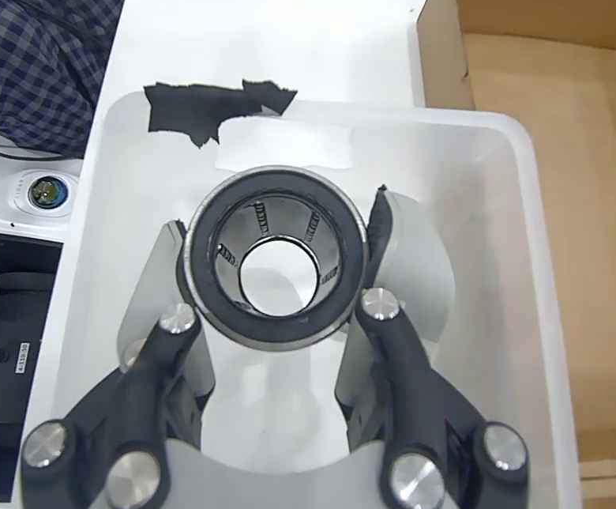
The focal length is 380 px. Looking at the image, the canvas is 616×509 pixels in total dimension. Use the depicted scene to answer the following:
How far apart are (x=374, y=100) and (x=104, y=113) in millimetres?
195

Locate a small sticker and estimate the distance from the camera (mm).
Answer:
(20,359), 507 mm

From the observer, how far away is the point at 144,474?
5.9cm

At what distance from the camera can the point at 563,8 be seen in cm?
27.2

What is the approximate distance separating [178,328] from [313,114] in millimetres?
116

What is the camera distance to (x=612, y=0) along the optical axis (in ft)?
0.863

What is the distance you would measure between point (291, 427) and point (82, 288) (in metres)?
0.138

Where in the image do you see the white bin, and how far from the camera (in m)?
(510,292), 0.172 m

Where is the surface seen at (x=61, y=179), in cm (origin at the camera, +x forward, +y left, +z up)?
(45.7, 31.7, 9.5)

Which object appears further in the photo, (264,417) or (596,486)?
(264,417)

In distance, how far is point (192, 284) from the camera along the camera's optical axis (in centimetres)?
10.1

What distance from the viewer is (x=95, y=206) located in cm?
16.5

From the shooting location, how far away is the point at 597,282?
259mm

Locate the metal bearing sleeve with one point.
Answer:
(306, 224)

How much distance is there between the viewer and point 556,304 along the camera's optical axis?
6.10 inches

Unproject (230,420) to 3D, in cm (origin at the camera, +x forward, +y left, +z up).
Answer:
(22.1, 4.5, -9.5)

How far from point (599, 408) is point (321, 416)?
0.178m

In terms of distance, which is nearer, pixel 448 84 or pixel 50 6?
pixel 448 84

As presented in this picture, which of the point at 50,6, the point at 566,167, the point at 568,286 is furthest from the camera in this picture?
the point at 50,6

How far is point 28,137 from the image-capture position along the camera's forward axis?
1.552 feet
